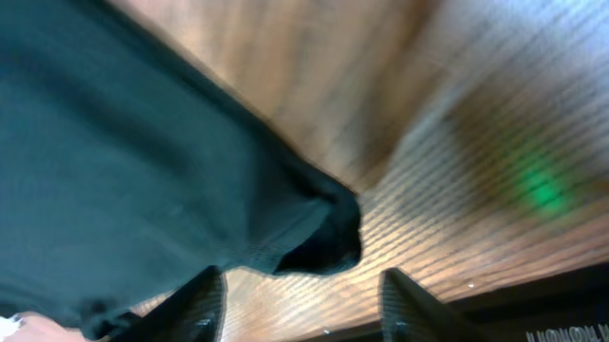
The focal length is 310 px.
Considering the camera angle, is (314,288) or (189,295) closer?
(189,295)

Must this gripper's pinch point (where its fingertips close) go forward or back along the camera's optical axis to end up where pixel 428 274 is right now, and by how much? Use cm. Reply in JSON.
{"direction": "forward", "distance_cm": 4.9}

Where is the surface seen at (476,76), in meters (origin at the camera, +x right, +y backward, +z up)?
(0.037, -0.065, 0.020)

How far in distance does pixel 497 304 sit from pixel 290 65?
12.2 centimetres

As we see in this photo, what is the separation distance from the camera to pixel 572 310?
10.2cm

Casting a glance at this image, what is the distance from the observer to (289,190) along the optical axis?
10.4 cm

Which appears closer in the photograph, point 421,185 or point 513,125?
point 513,125

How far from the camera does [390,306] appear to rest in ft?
0.282

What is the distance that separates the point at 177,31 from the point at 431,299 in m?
0.084

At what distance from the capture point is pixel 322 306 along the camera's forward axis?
8.18 inches

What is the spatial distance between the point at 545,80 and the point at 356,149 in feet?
0.147

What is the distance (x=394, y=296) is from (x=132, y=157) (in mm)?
95

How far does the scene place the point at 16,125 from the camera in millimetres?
105

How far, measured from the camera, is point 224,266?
0.157 metres

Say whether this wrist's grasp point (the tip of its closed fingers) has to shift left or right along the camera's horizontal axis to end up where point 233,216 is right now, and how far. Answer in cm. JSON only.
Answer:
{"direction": "left", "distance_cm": 2.7}

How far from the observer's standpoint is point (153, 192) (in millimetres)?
122

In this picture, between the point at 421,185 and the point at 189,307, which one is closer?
the point at 189,307

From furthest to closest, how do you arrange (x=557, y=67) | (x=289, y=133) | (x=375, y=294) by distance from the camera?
(x=375, y=294) > (x=289, y=133) > (x=557, y=67)

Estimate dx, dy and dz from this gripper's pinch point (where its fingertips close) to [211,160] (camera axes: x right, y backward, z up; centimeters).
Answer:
(-2.9, -0.6, 3.8)

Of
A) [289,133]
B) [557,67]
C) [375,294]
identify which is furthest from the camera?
[375,294]

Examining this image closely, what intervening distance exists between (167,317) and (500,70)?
0.278 feet

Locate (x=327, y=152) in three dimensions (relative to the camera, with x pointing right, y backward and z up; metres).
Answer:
(0.008, -0.091, 0.005)

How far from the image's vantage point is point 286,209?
111 millimetres

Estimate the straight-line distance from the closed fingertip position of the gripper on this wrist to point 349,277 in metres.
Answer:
0.075

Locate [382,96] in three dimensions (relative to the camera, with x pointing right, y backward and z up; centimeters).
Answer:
(1.9, -7.3, 1.7)

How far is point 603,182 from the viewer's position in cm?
8.3

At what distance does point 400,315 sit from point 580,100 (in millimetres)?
64
